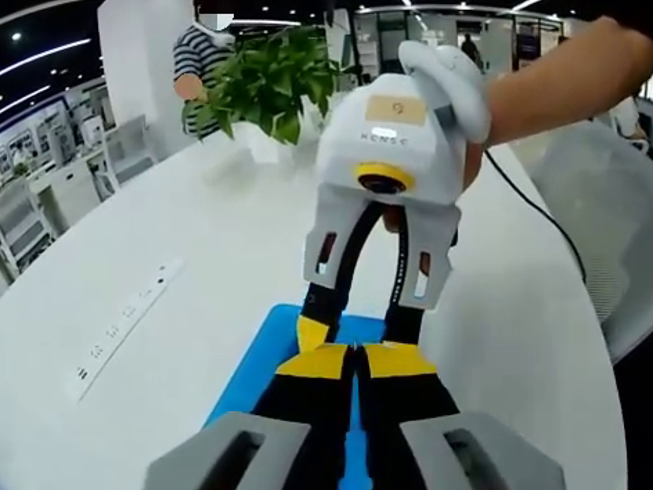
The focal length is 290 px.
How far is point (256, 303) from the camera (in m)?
0.33
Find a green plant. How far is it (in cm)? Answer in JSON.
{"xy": [284, 67], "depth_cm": 56.8}
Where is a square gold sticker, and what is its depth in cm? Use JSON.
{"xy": [382, 108], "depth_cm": 11.8}
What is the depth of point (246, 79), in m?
0.59
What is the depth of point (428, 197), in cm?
14.0
